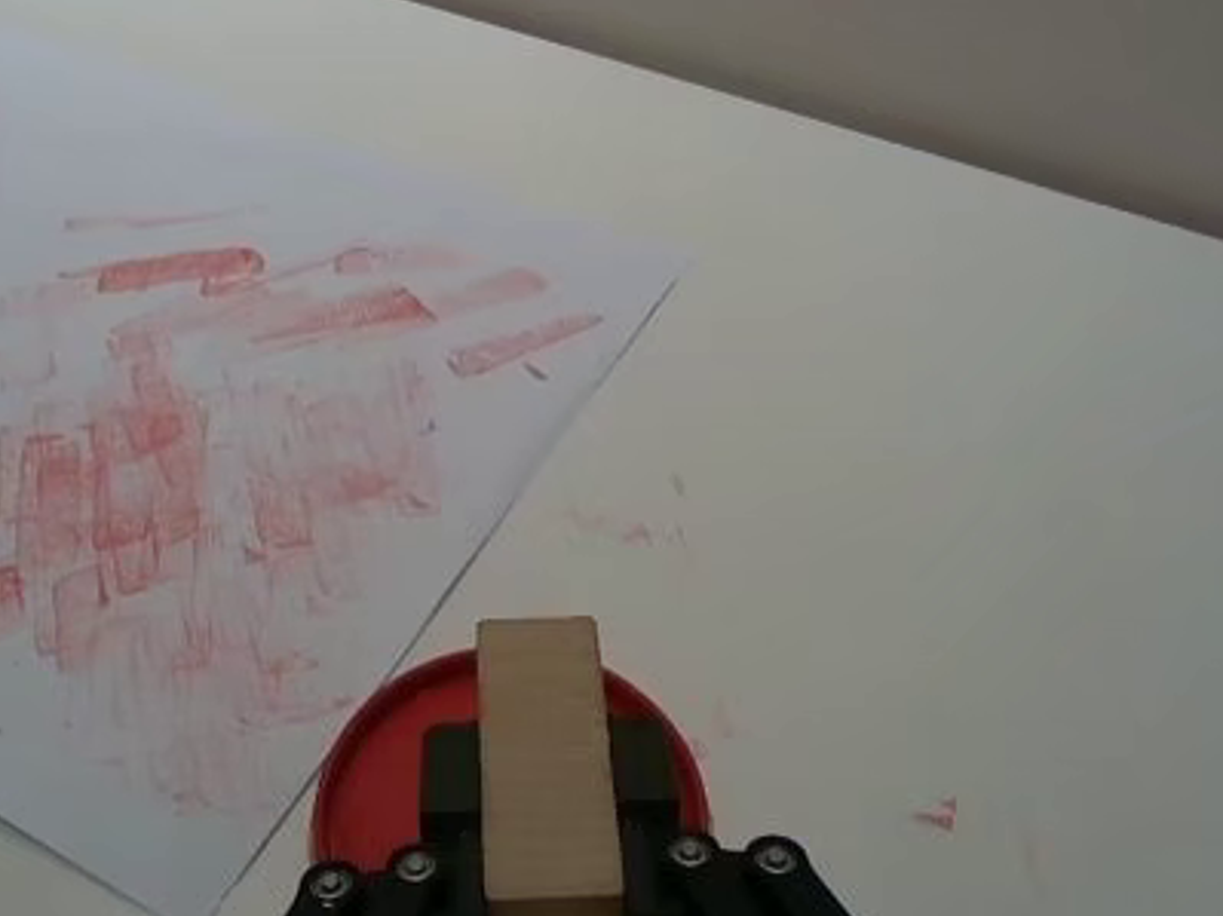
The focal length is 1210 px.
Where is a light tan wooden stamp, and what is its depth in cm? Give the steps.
Position in the image: (547, 794)
Edges: (484, 809), (615, 805)
Size in the image = sqrt((615 - 484)^2 + (809 - 805)^2) = 131 px
Real size ≈ 1.6 cm
Distance from the camera = focal length * real size / size in the image = 1210 * 1.6 / 131 = 14.8 cm
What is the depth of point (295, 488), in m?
0.264
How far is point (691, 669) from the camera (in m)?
0.236
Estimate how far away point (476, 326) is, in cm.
30.4
